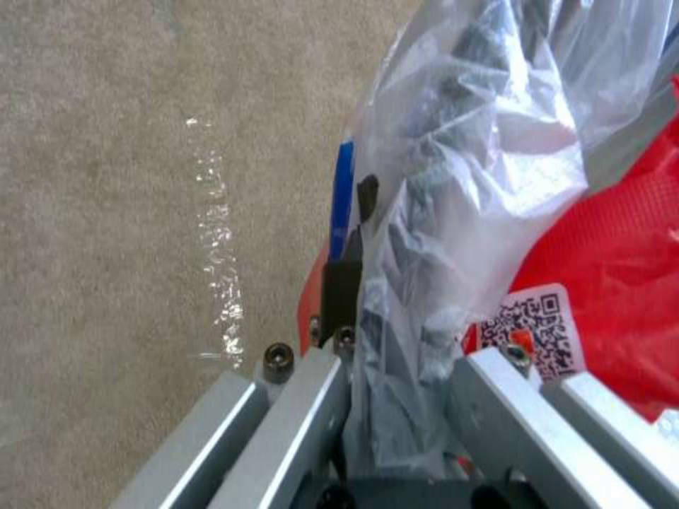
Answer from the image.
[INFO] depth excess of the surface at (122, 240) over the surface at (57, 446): 7.7 centimeters
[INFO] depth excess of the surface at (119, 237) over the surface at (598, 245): 27.0 centimeters
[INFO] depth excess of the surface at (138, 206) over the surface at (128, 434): 7.2 centimeters
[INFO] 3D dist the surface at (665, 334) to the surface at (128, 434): 41.3 centimeters
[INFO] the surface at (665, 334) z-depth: 11.3 centimeters
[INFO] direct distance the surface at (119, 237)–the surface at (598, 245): 44.4 centimeters
